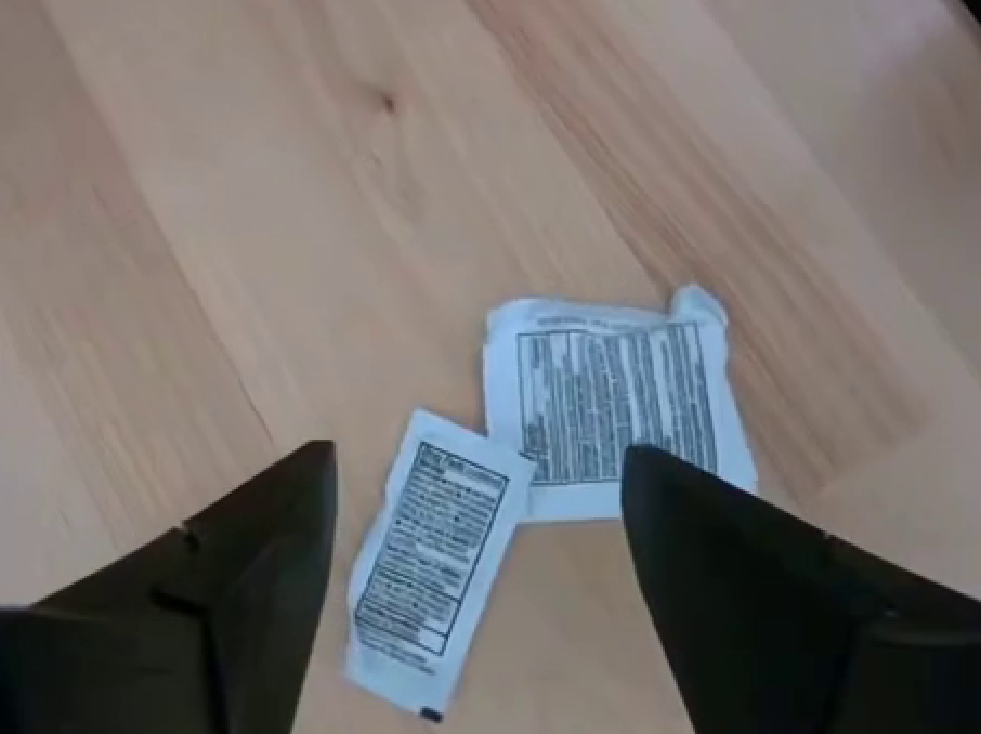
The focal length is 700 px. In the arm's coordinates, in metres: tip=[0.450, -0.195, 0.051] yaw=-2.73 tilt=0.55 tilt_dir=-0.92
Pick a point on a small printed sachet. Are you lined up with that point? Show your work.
Small printed sachet: at (429, 557)
Spot straight below the gripper: (494, 483)
Gap right in the image ≈ -0.015 m
Gap up in the image ≈ -0.016 m
Image right, in the arm's axes = (cos(yaw), sin(yaw)) = (cos(-2.73), sin(-2.73)) = (-0.916, -0.400)
Image up, in the arm's axes = (-sin(yaw), cos(yaw)) = (0.400, -0.916)
Move = gap right × image right + gap up × image up = -0.015 × (-0.916, -0.400) + (-0.016) × (0.400, -0.916) = (0.007, 0.021) m
Goal = tip + move = (0.450, -0.195) + (0.007, 0.021) = (0.457, -0.174) m
Length of the move = √(0.007² + 0.021²) = 0.022 m
Lined up (within 0.02 m)? 0.022 ≥ 0.02, so no
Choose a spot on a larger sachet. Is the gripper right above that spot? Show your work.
Larger sachet: at (618, 401)
Spot straight below the gripper: (494, 483)
Gap right in the image ≈ 0.027 m
Gap up in the image ≈ 0.018 m
Image right, in the arm's axes = (cos(yaw), sin(yaw)) = (cos(-2.73), sin(-2.73)) = (-0.916, -0.400)
Image up, in the arm's axes = (-sin(yaw), cos(yaw)) = (0.400, -0.916)
Move = gap right × image right + gap up × image up = 0.027 × (-0.916, -0.400) + 0.018 × (0.400, -0.916) = (-0.018, -0.027) m
Goal = tip + move = (0.450, -0.195) + (-0.018, -0.027) = (0.432, -0.222) m
Length of the move = √((-0.018)² + (-0.027)²) = 0.032 m
Lined up (within 0.02 m)? 0.032 ≥ 0.02, so no
